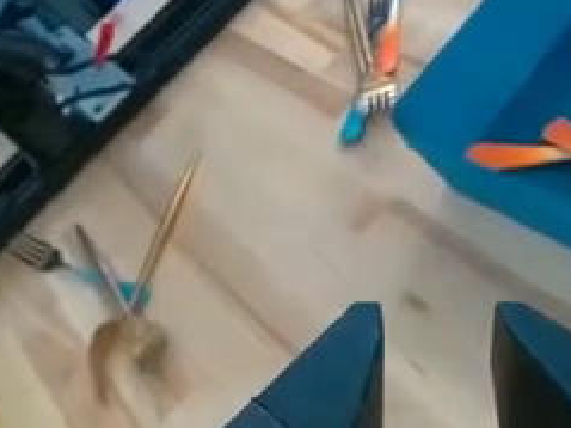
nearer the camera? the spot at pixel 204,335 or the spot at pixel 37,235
spot at pixel 204,335
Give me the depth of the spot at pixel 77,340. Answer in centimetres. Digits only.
59
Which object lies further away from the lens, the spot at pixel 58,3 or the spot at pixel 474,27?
spot at pixel 58,3
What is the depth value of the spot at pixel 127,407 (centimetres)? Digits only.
53
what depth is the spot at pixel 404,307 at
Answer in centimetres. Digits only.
45
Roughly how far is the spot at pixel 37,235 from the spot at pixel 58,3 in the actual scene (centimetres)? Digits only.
138
